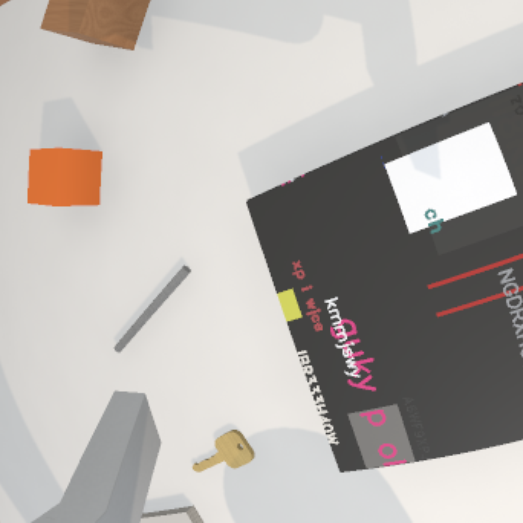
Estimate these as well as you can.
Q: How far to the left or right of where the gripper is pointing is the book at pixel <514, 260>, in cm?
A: 6.1 cm right, roughly.
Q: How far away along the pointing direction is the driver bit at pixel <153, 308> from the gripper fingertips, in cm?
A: 13.0 cm along the approach axis.
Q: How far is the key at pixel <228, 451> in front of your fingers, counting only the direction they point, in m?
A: About 0.085 m, forward only.
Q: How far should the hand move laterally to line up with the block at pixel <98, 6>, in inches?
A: For the block at pixel <98, 6>: 4.6 in left.
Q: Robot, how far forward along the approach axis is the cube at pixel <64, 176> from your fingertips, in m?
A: About 0.156 m.
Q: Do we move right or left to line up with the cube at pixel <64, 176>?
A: My answer: left.
